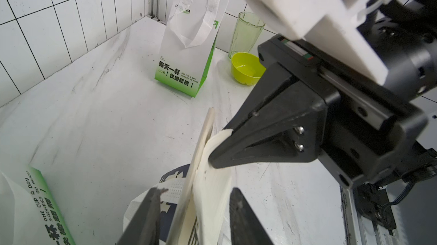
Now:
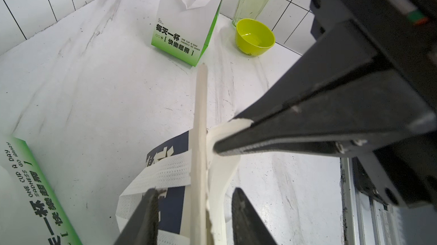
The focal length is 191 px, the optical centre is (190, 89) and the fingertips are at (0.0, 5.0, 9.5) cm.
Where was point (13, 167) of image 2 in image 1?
[31, 193]
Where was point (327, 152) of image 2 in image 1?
[293, 154]
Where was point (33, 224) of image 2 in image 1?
out of view
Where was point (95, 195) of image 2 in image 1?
[102, 222]
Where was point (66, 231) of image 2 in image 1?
out of view
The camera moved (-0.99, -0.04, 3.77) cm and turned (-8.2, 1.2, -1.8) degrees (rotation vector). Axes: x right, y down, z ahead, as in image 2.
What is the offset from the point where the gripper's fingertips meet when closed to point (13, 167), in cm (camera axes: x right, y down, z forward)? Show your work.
Same point in image 1: (31, 193)
Lens distortion: small
Corrected for the turn = (31, 193) rotated by (8.2, -1.2, 1.8) degrees = (32, 157)
Shift in x = 32 - 13 = 19 px
Pixels from centre = 32 - 190 = -158 px
Depth = (focal length * move right - pixels from centre * move ahead) / shift = (191 * (-0.99) - (-158) * 3.77) / 19 = (-189.09 - (-595.66)) / 19 = 406.57 / 19 = 21.4 cm
Right of the camera ~ -20.1 cm
Down from the camera ~ 8.2 cm
Offset = (right, down, depth) - fingertips = (-20.1, 8.2, 21.4) - (0.0, 5.0, 9.5) = (-20.1, 3.2, 11.9) cm
Would closing now pinch that exact spot? no
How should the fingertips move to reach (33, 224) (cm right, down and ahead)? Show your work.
Same point in image 1: out of view, so can't triangulate
Depth ~ 18.6 cm
Right of the camera ~ -15.4 cm
Down from the camera ~ 12.4 cm
Offset = (right, down, depth) - fingertips = (-15.4, 12.4, 18.6) - (0.0, 5.0, 9.5) = (-15.4, 7.4, 9.1) cm
Would closing now pinch that exact spot? no
